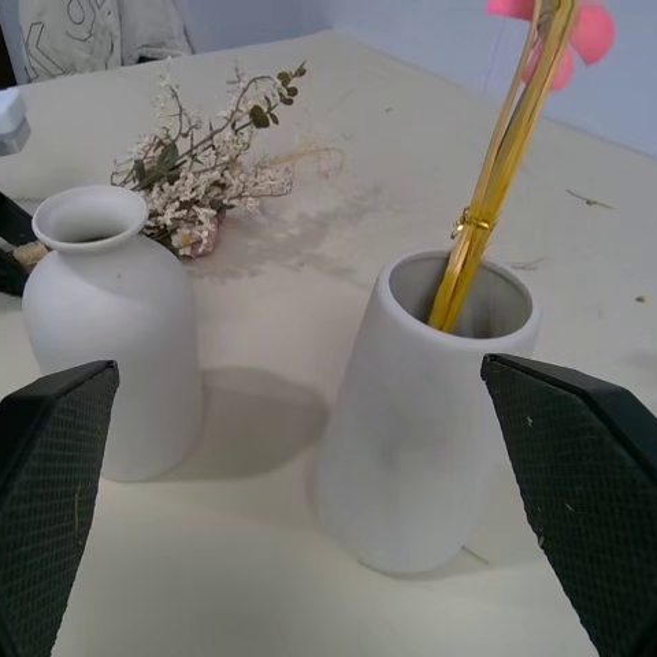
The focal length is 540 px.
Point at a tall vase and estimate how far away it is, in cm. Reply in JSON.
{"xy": [110, 294], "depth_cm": 21.4}
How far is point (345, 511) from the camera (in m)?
0.244
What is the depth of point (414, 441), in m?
0.198
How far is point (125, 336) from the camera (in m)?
0.219
